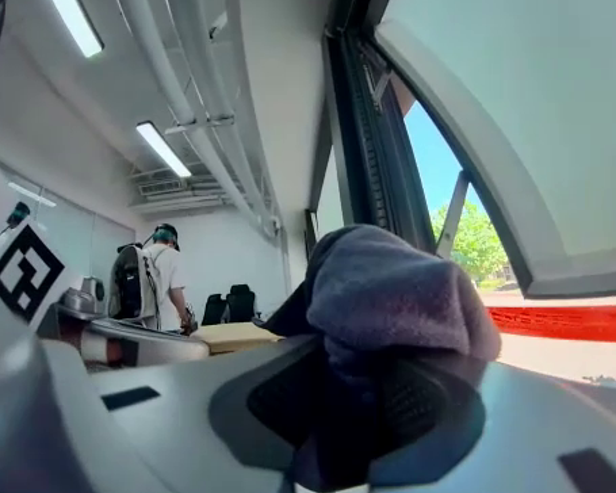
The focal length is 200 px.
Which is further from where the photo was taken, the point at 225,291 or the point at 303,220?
the point at 225,291

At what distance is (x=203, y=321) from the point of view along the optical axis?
3259 millimetres

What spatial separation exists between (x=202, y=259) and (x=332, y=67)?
4.01m

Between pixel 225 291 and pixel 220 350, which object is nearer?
pixel 220 350

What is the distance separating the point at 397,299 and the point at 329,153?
113.5 centimetres

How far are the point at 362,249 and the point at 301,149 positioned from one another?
1142 mm

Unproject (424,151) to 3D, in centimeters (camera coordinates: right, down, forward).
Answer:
(24.5, -20.9, 36.5)

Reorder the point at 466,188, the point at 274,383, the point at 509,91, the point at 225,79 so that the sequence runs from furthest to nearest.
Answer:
the point at 225,79
the point at 466,188
the point at 509,91
the point at 274,383

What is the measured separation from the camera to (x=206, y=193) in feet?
11.93

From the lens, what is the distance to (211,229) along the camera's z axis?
12.819 ft

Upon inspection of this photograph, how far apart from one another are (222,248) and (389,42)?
3.96m

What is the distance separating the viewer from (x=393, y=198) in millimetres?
286

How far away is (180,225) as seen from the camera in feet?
12.84

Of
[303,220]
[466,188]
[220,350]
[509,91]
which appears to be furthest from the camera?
[303,220]

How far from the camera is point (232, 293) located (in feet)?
11.72

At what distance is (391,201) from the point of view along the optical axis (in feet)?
0.93

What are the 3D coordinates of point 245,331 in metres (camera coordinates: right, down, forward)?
(-0.497, 0.651, 1.564)

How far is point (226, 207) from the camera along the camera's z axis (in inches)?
157.60

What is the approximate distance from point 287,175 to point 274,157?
0.23 m

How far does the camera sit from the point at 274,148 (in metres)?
1.07

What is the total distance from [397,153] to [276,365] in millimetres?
366

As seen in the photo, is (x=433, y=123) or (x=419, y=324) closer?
(x=419, y=324)

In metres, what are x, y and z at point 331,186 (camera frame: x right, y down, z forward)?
(0.128, -0.354, 1.167)
